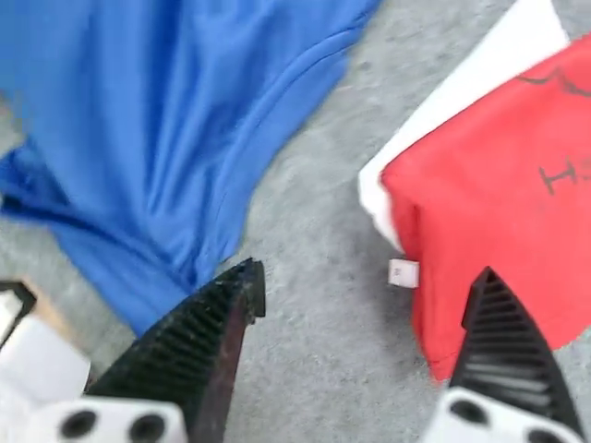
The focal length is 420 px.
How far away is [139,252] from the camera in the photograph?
221mm

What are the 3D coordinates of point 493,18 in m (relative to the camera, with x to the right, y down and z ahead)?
(0.110, -0.106, 0.227)

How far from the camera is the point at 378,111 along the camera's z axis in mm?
228

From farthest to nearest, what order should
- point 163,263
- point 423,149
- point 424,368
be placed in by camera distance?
point 424,368
point 163,263
point 423,149

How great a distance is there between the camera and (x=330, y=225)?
243 millimetres

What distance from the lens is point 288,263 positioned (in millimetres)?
245

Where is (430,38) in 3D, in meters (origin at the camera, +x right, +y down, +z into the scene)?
(0.074, -0.094, 0.223)

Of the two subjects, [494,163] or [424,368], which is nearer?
[494,163]

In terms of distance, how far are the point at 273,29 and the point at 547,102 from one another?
14.0cm

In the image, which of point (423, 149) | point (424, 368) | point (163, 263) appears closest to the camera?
point (423, 149)

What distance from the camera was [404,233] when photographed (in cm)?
21.3

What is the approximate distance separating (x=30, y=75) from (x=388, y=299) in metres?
0.229

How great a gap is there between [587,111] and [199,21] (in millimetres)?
201

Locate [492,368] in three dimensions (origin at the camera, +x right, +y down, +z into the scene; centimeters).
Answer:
(4.2, 3.1, 8.7)

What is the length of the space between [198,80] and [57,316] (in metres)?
0.145

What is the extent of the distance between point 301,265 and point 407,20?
0.472 feet

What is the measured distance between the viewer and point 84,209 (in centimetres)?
21.0

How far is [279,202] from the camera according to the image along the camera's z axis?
0.761 feet

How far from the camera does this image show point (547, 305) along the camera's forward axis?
0.771 ft

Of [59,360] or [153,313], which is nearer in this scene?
[59,360]

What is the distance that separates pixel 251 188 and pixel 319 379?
5.41 inches

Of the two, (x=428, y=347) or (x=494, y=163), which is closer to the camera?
(x=494, y=163)

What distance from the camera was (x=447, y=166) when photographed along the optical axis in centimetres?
19.5
